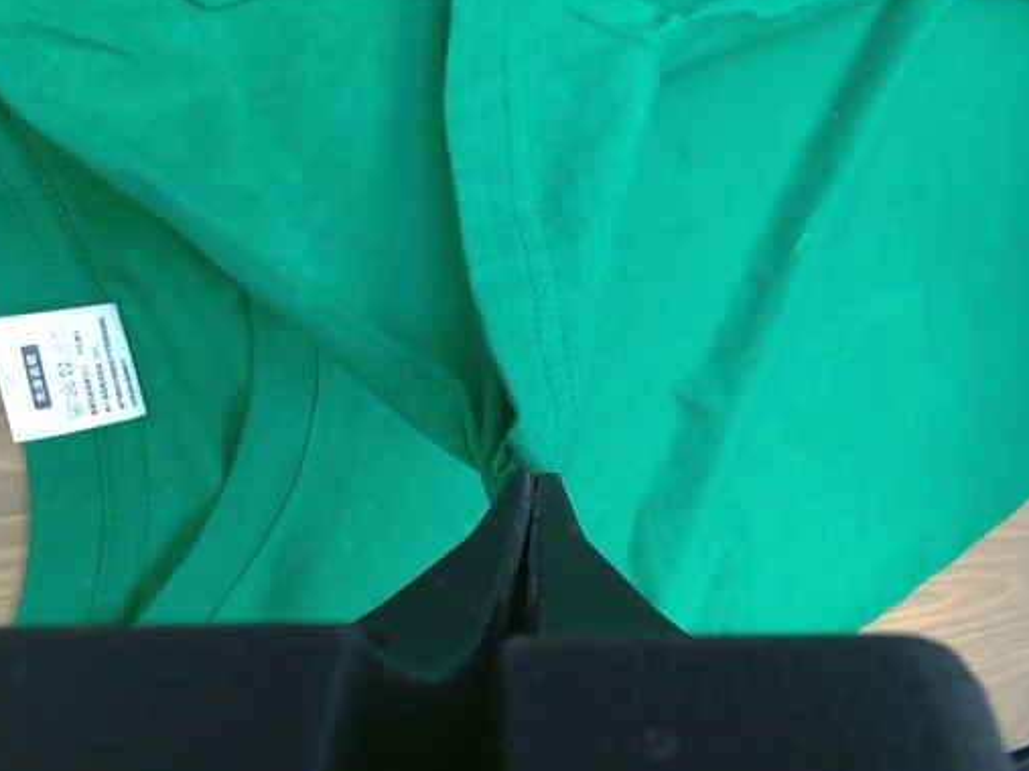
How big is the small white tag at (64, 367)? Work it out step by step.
Actual size ≈ 3.0 cm
Edges: (52, 314), (80, 430)
Size in pixels = sqrt((80 - 52)^2 + (430 - 314)^2) = 119 px
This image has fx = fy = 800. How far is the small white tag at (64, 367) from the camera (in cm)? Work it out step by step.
Depth = focal length * actual size / size in pixels = 800 * 3.0 / 119 = 20.2 cm
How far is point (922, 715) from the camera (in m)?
0.03
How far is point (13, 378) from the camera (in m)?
0.19
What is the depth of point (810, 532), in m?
0.37
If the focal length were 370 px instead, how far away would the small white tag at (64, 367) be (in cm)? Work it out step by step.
Depth = focal length * actual size / size in pixels = 370 * 3.0 / 119 = 9.3 cm
